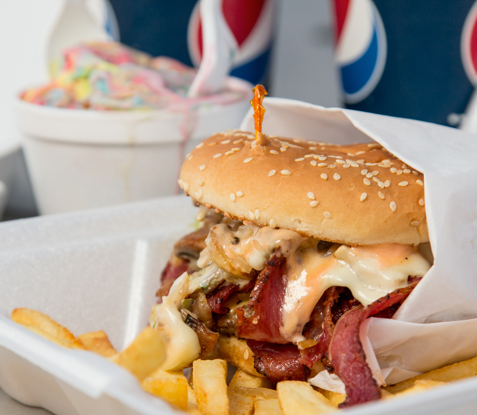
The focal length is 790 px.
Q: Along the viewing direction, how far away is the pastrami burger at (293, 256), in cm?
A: Estimated at 32.1 centimetres.
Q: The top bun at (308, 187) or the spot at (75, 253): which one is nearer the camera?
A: the top bun at (308, 187)
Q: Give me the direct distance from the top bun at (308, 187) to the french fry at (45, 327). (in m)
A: Roughly 0.124 metres.
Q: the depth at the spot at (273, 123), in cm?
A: The depth is 41.2 centimetres.
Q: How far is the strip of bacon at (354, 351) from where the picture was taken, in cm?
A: The camera is 29.3 centimetres from the strip of bacon at (354, 351).
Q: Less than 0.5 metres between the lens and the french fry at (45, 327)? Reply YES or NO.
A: YES
